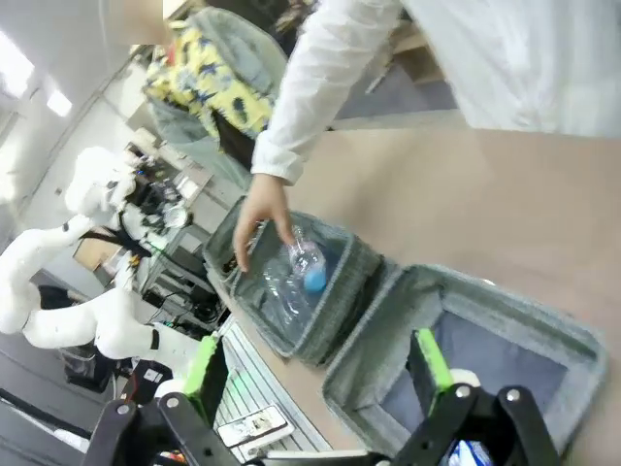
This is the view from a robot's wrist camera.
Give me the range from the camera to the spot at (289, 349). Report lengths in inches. 21.0 in
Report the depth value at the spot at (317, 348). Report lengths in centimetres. 51.8 cm
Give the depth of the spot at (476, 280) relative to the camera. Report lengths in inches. 14.1 in
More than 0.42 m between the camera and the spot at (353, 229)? yes
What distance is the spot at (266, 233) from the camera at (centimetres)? 74.8 cm
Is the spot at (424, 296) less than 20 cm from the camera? no
